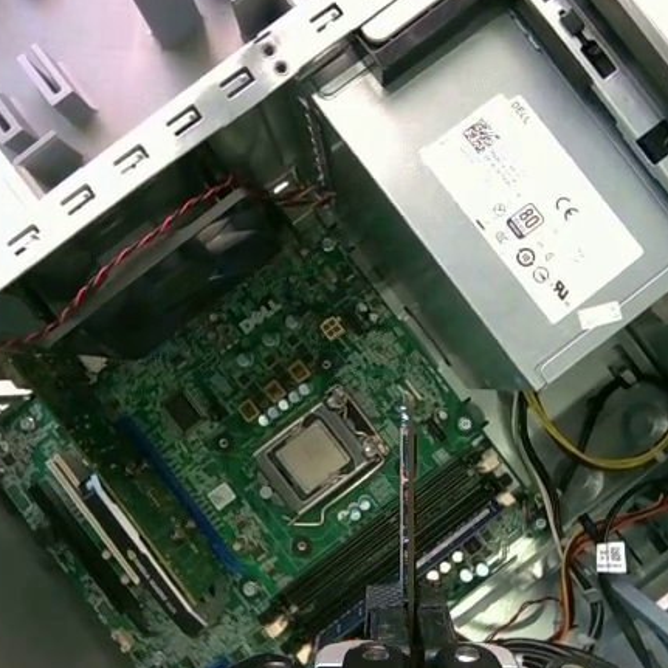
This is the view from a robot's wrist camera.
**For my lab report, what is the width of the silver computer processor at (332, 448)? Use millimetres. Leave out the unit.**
66

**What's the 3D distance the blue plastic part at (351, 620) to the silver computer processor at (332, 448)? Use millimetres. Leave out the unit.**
94

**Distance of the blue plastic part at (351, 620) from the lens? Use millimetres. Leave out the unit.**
336

